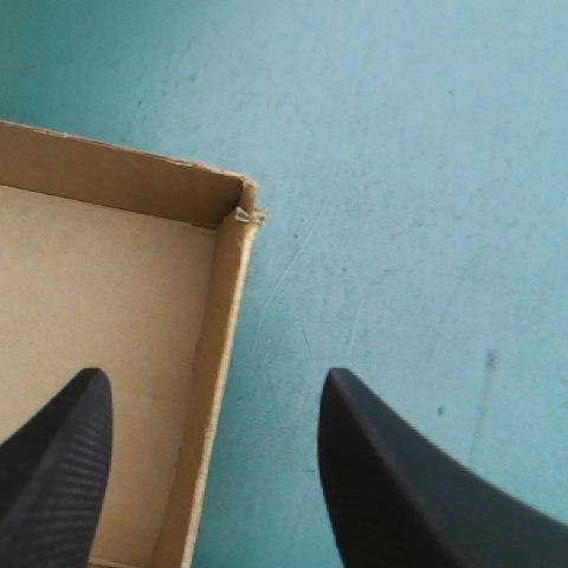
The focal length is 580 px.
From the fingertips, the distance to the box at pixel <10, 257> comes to 215 mm.
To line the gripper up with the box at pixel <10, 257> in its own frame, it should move 105 mm to the left and 36 mm down.
